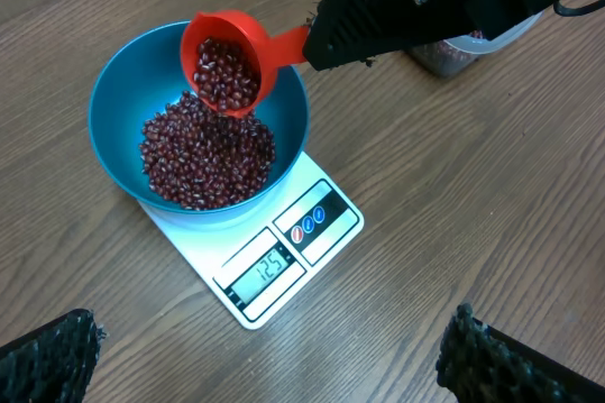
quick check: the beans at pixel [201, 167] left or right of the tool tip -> Hmm, left.
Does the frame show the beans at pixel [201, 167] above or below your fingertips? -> In the frame, the beans at pixel [201, 167] is above the fingertips.
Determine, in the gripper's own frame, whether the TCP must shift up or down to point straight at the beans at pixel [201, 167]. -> Shift down.
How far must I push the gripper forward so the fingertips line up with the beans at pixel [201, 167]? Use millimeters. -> 218 millimetres more.
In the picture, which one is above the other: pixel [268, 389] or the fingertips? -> In the picture, the fingertips are above pixel [268, 389].
